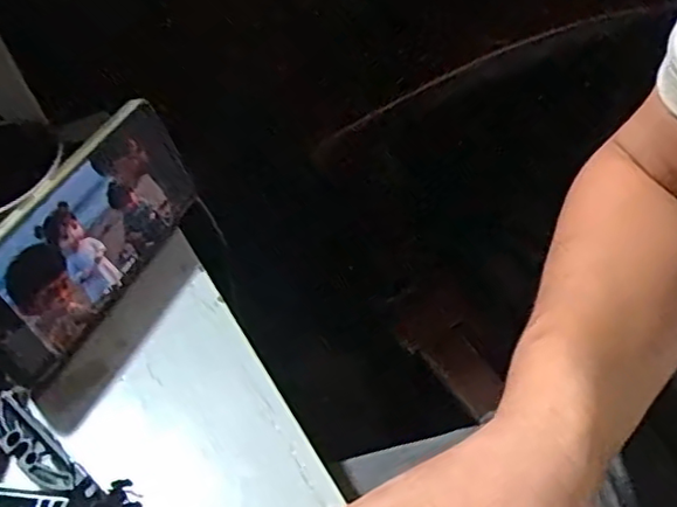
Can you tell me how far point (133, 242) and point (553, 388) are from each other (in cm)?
26.0

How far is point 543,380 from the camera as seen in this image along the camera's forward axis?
25.7 centimetres

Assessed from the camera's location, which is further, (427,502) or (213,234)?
(213,234)

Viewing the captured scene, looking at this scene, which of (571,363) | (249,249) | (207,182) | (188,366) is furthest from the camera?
(249,249)

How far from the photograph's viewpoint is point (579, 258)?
1.092ft

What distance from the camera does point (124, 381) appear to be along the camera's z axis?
36.3 cm

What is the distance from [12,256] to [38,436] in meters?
0.088

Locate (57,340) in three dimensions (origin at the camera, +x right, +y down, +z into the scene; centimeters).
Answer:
(-14.8, 4.6, 36.8)

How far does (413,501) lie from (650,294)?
0.172 metres

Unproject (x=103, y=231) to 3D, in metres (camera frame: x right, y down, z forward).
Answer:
(-0.132, -0.012, 0.392)

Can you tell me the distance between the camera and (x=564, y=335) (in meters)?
0.275

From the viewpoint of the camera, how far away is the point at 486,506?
0.673 ft

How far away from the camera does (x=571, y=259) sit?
13.31 inches

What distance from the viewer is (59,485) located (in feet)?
1.015

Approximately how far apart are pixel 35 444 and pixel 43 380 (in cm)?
4.7

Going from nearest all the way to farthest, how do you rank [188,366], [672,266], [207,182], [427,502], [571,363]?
1. [427,502]
2. [571,363]
3. [672,266]
4. [188,366]
5. [207,182]

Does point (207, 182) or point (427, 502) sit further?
point (207, 182)

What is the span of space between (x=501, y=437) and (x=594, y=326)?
8.1 cm

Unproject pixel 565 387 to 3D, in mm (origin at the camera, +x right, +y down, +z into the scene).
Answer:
(82, 48, 251)

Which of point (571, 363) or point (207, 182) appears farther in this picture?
point (207, 182)

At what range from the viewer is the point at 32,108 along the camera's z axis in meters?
0.540

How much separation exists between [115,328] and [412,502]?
23.4cm

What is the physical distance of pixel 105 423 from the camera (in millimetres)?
355
